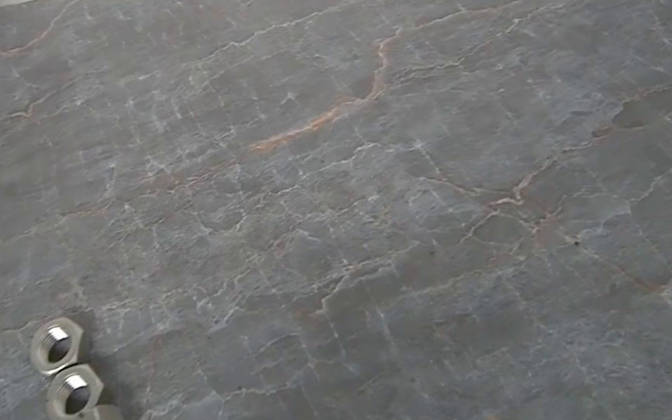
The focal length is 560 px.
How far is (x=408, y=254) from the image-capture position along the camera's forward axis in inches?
10.71

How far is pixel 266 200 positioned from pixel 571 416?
154 mm

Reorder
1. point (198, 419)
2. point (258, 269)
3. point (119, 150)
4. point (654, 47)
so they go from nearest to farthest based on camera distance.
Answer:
point (198, 419)
point (258, 269)
point (119, 150)
point (654, 47)

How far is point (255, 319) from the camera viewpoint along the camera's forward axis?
25.6cm

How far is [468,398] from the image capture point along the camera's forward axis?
0.239 meters

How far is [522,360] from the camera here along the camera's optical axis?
9.72 inches

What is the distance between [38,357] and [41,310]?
0.029 meters

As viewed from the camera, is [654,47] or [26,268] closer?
[26,268]

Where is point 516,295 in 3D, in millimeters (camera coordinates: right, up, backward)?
(74, -33, -261)

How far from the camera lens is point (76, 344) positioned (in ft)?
0.794

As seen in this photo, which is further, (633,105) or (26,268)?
(633,105)

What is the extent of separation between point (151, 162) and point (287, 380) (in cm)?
14.2

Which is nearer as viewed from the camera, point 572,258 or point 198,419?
point 198,419

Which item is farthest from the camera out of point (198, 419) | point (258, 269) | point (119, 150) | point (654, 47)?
point (654, 47)

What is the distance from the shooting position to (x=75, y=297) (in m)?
0.265

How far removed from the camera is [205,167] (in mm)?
303

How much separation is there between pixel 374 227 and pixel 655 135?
0.471 feet

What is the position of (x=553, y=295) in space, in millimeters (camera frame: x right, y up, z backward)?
(88, -32, -261)

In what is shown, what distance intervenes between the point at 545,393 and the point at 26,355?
0.740 feet

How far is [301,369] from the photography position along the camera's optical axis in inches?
9.62

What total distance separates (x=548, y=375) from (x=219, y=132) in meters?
0.194

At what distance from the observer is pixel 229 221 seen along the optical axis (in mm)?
284

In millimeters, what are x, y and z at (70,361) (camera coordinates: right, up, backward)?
(-119, -63, -237)
